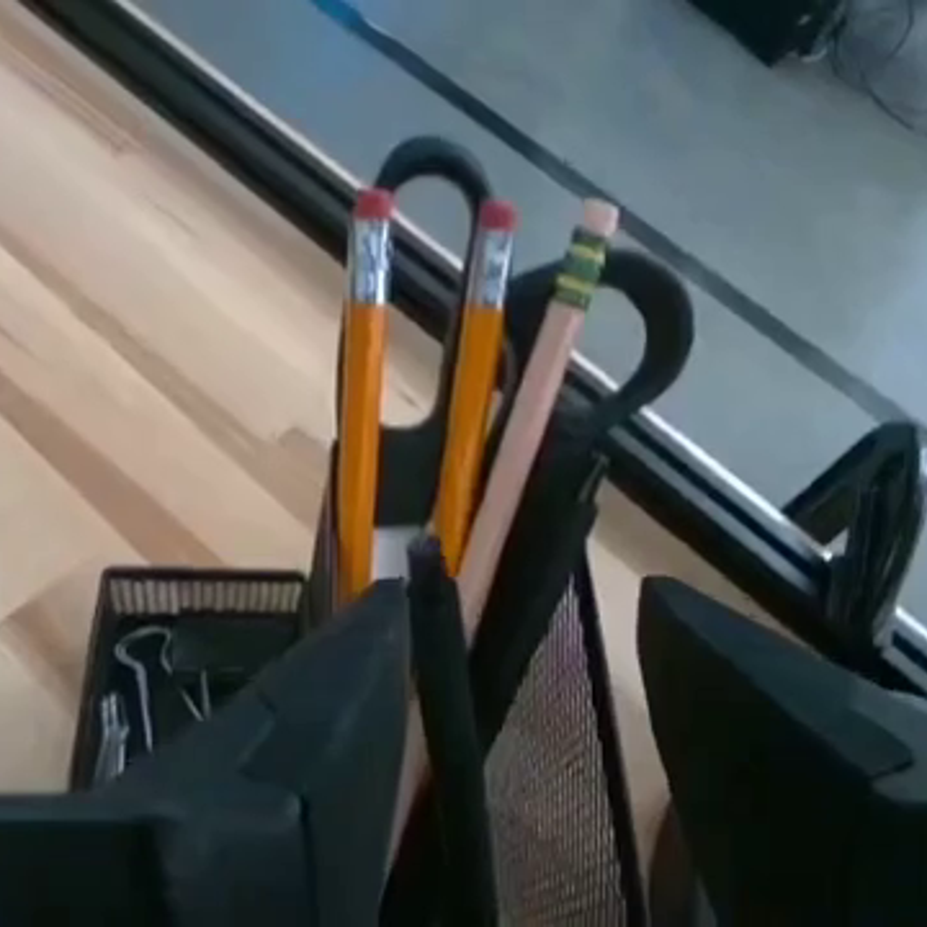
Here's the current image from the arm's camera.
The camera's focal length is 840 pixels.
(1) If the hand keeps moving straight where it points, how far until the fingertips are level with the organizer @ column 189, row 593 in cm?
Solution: 11 centimeters
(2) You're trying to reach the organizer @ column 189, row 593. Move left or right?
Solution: Left
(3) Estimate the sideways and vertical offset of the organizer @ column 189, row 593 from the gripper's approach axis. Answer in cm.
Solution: Left 9 centimeters, down 6 centimeters
